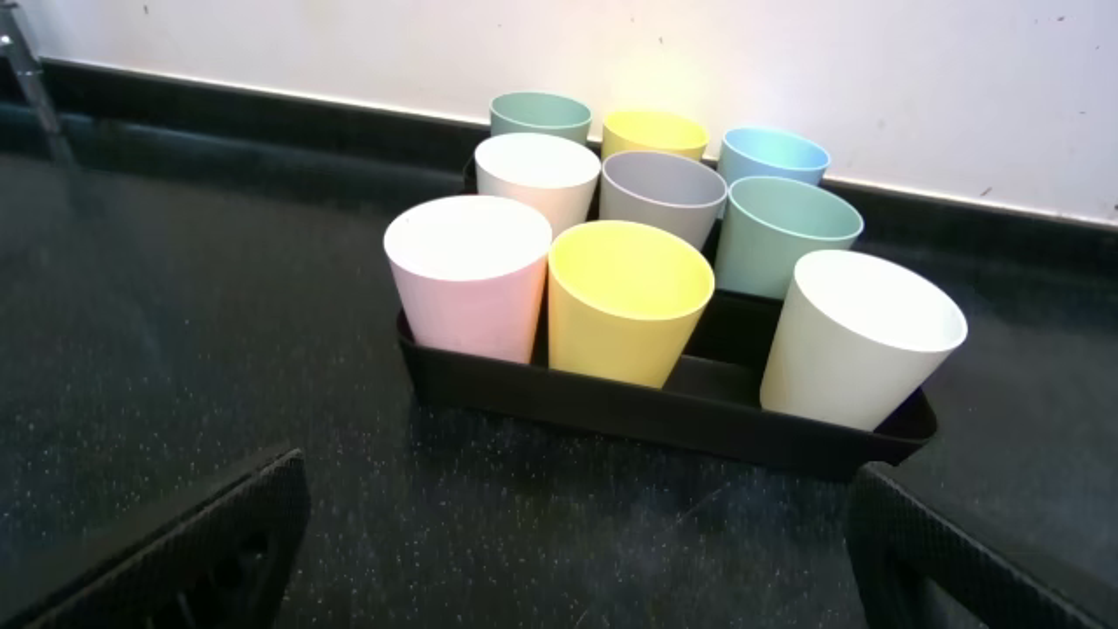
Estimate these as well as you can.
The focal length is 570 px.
The yellow cup at (631, 278): how wide? Reply in plain English.
The width of the yellow cup at (631, 278) is 67 mm.

Camera-to-teal cup at (774, 236) range? Reply in plain English.
The depth of the teal cup at (774, 236) is 299 mm.

In this picture, how far from the camera is the yellow cup at (631, 278)? Reply in plain English.
The yellow cup at (631, 278) has a depth from the camera of 299 mm.

